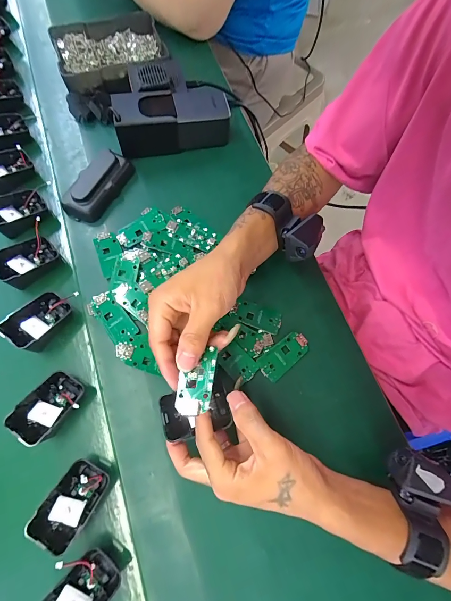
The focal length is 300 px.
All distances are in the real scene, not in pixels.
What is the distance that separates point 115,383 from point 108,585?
0.179m

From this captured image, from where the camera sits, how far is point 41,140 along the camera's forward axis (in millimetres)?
480

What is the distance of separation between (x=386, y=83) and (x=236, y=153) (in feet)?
0.719

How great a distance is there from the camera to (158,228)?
1.287 ft

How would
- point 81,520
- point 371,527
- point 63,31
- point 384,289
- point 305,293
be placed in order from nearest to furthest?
point 371,527 < point 81,520 < point 305,293 < point 384,289 < point 63,31

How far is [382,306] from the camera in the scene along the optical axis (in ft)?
1.371

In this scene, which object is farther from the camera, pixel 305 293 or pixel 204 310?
pixel 305 293

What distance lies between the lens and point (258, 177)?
1.409ft

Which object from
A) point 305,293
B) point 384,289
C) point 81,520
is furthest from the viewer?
point 384,289

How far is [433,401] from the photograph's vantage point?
0.410 metres

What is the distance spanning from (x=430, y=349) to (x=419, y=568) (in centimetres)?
23.8

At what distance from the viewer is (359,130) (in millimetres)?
320

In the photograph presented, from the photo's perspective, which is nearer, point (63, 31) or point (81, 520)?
point (81, 520)

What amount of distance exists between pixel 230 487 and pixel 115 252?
293 mm

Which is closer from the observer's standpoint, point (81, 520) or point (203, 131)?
point (81, 520)

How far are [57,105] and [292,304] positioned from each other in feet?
1.552

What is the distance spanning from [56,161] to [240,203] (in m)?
0.269

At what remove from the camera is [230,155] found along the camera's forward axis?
0.453 m

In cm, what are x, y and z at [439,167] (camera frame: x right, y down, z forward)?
(18.7, -11.7, 26.6)

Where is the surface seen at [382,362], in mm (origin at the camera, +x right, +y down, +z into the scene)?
(213, 84, 412)

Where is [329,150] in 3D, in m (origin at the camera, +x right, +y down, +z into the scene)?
(0.120, -0.173, 0.350)

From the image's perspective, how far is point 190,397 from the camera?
0.251 meters

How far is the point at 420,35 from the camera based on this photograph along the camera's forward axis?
236 mm
